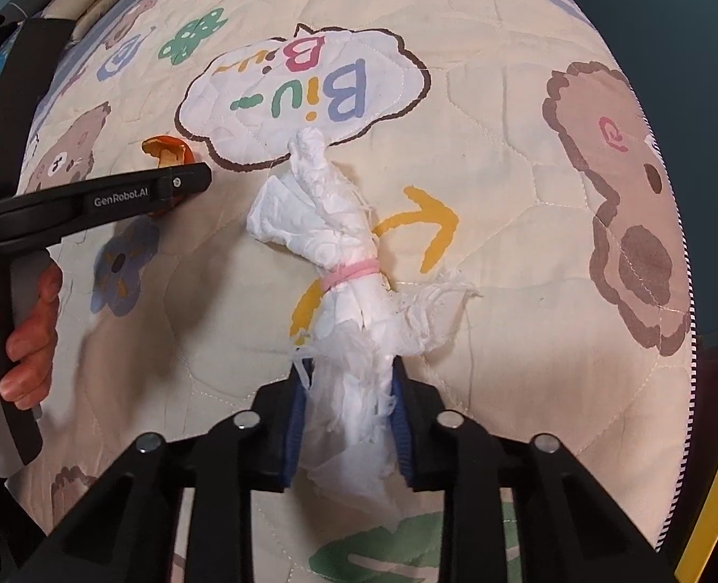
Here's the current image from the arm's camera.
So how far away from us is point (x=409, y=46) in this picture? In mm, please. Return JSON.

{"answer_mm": 168}

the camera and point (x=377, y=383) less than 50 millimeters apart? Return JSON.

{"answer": false}

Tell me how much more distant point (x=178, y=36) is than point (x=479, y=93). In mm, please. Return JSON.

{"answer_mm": 106}

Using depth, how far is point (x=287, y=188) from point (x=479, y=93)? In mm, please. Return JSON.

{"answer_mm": 118}

